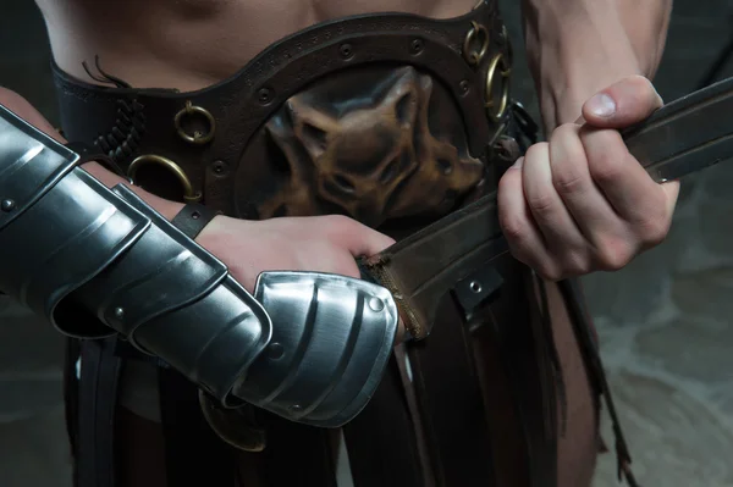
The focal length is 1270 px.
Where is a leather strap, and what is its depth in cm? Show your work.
Position in the image: (193, 219)
Edge pixels: (175, 226), (220, 211)
Size in pixels = √((220 - 175)² + (226 - 211)²) = 47 px
Real size ≈ 3.0 cm
Depth = focal length · real size / size in pixels = 1270 · 3.0 / 47 = 81.1 cm
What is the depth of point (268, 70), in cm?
84.4
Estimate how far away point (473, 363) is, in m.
0.97
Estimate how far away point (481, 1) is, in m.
0.94
